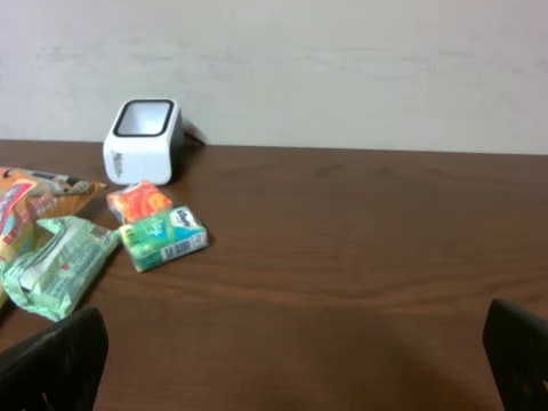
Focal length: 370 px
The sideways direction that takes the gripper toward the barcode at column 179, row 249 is left.
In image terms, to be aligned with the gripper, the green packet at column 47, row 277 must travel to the right.
